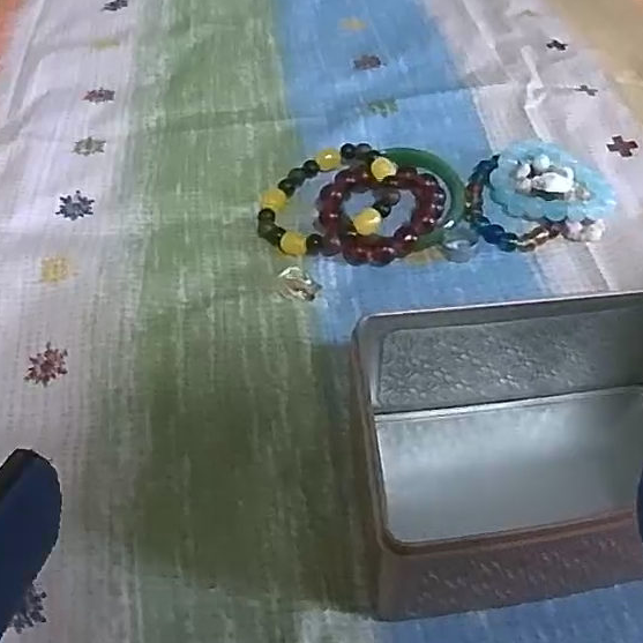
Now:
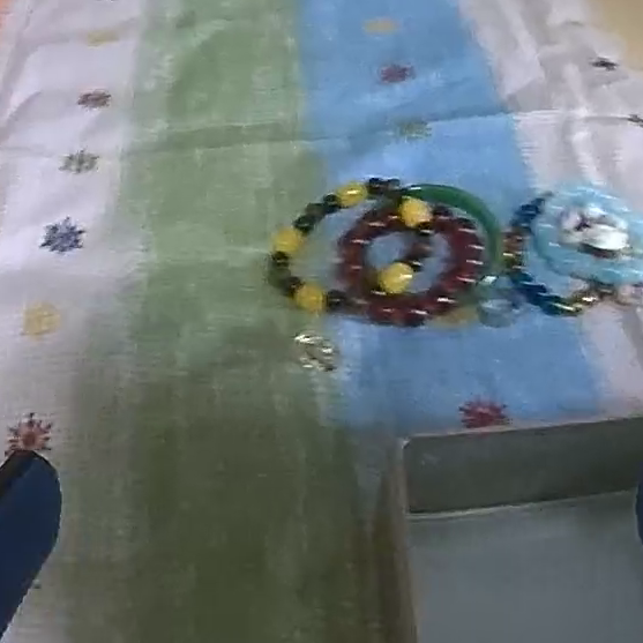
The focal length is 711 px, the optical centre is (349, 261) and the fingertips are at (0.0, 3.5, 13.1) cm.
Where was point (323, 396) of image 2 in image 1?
[304, 320]
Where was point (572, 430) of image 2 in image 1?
[512, 312]
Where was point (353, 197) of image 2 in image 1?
[330, 162]
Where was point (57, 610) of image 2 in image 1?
[69, 501]
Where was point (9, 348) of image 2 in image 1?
[28, 293]
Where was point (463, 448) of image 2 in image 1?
[419, 330]
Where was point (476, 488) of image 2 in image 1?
[438, 381]
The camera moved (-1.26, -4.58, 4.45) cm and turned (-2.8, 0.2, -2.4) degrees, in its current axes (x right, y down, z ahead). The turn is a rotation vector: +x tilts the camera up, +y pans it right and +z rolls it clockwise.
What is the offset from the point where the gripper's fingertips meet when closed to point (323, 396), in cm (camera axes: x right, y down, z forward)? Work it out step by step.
Same point in image 1: (304, 320)
Lens distortion: small
Without the rotation = (304, 320) rotated by (2.8, -0.2, 2.4) degrees = (300, 283)
Disparity in y = 283 - 396 = -113 px
Pixels from centre = 283 - 261 = 22 px
Depth = (focal length * move down - pixels from centre * move ahead) / disparity = (711 * (-4.58) - 22 * 4.45) / (-113) = (-3256.38 - 97.9) / (-113) = -3354.28 / (-113) = 29.7 cm
Right of the camera = (x - centre x) * depth / focal length = (323 - 349) * 29.7 / 711 = -1.1 cm
Down from the camera = (y - centre y) * depth / focal length = (396 - 261) * 29.7 / 711 = 5.6 cm
Offset = (right, down, depth) - fingertips = (-1.1, 5.6, 29.7) - (0.0, 3.5, 13.1) = (-1.1, 2.1, 16.6) cm
Would the fingertips close on that exact spot? no
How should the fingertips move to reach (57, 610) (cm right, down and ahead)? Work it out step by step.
Same point in image 1: (69, 501)
Lens distortion: too large to triangulate
Depth: about 21.8 cm
Right of the camera: about -10.5 cm
Down from the camera: about 12.5 cm
Offset = (right, down, depth) - fingertips = (-10.5, 12.5, 21.8) - (0.0, 3.5, 13.1) = (-10.5, 9.0, 8.7) cm
Would the fingertips close on that exact spot? no
